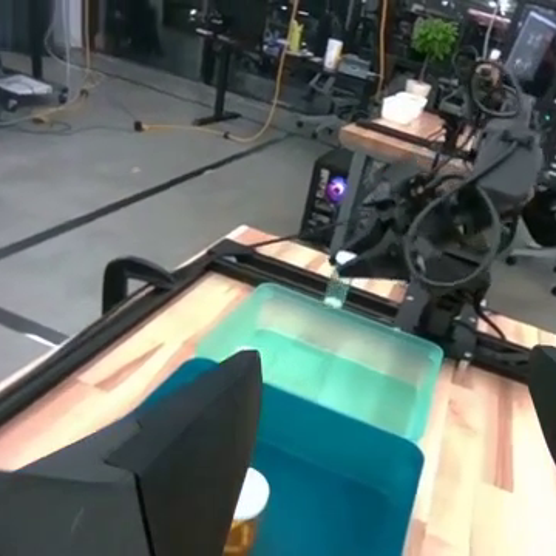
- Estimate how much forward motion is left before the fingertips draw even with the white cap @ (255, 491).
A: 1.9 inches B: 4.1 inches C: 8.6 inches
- C: 8.6 inches
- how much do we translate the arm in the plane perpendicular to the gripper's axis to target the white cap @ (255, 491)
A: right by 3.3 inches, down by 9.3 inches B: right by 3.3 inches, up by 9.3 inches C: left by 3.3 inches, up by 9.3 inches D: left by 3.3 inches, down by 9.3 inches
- D: left by 3.3 inches, down by 9.3 inches
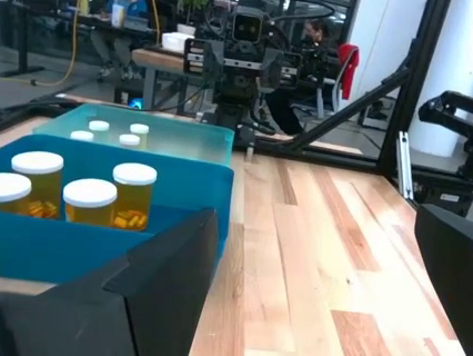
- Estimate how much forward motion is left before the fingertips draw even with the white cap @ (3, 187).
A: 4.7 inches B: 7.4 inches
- B: 7.4 inches
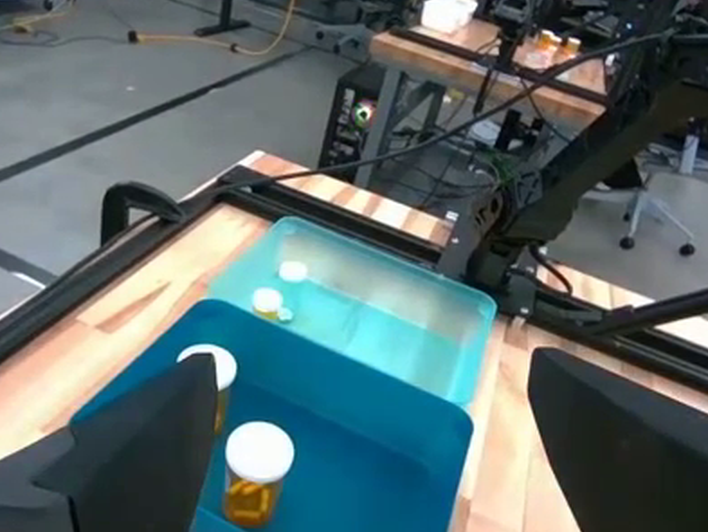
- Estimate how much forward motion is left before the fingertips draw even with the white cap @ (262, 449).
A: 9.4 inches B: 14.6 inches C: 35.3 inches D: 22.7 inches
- A: 9.4 inches
